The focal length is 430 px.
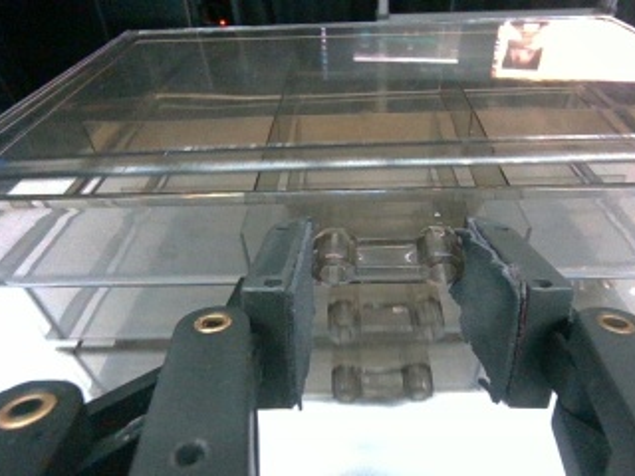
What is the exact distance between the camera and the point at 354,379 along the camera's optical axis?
14.5 cm

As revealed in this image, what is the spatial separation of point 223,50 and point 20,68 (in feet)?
3.969

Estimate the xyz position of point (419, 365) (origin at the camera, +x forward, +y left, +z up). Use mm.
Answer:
(147, -36, -45)

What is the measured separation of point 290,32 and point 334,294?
0.163 m

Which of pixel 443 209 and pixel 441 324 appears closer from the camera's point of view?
pixel 443 209

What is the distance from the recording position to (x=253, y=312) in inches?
2.95

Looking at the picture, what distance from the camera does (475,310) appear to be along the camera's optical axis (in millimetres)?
93

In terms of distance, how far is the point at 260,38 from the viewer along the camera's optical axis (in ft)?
0.723

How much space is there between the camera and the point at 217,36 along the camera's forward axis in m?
0.222

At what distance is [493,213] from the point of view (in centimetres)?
9.5

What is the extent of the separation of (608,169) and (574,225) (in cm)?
1.4

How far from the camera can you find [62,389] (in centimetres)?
6.1

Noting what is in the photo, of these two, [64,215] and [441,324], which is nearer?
[64,215]

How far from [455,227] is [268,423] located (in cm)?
11.1

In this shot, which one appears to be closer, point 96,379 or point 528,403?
point 528,403

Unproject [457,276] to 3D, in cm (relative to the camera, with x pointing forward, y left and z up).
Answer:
(9.8, -3.3, -0.9)

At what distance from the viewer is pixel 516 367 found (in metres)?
0.077
